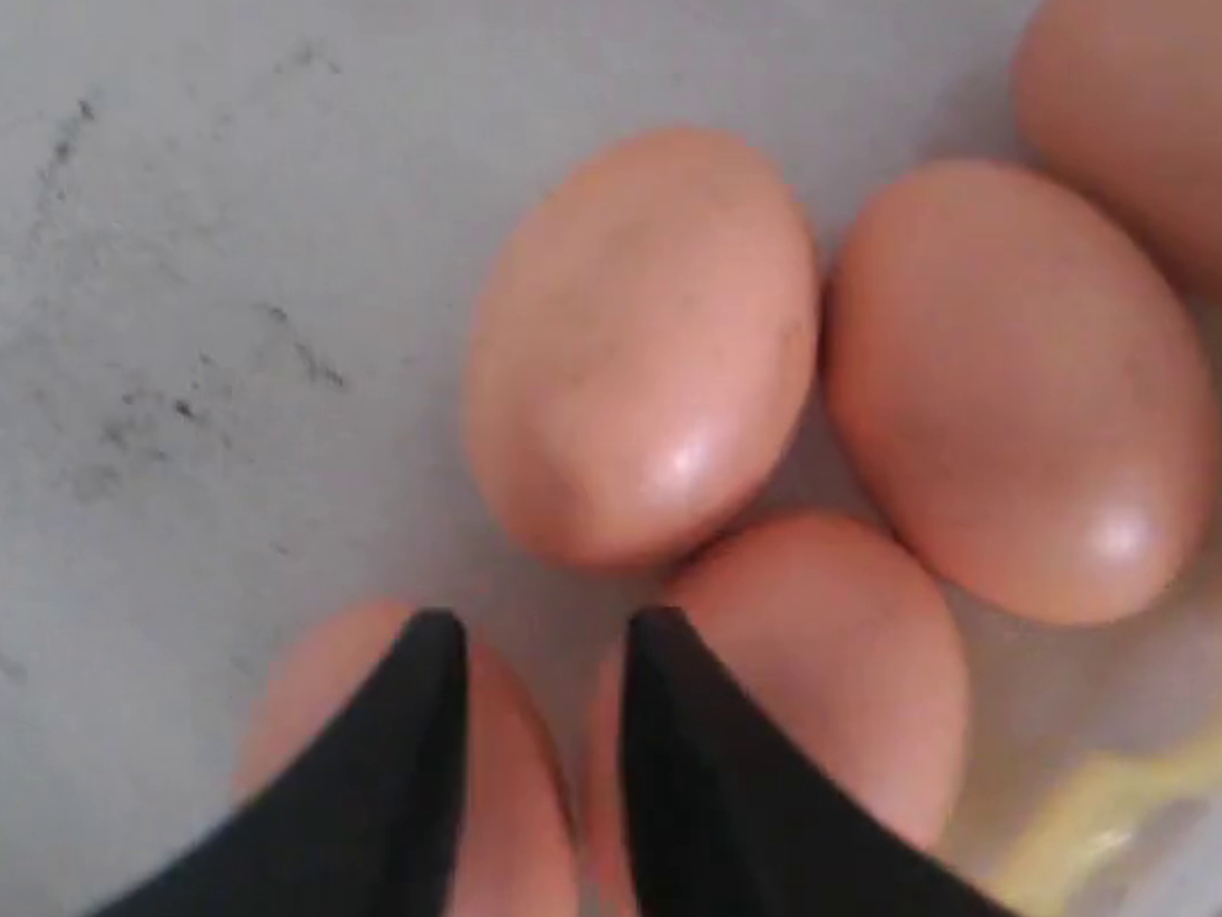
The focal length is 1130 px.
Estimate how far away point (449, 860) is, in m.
0.102
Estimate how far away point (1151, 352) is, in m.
0.133
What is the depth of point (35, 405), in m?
0.177
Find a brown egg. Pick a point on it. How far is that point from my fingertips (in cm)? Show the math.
Where the fingertips would meet: at (554, 694), depth ~ 12.0 cm
Brown egg: at (646, 320), depth ~ 12.6 cm
Forward = object depth - fingertip depth = 12.6 - 12.0 = 0.6 cm
Right of the fingertips ~ 1.0 cm
Down from the fingertips ~ -4.0 cm
Distance = sqrt(forward**2 + right**2 + down**2) = sqrt(0.6**2 + 1.0**2 + (-4.0)**2) = 4.2 cm
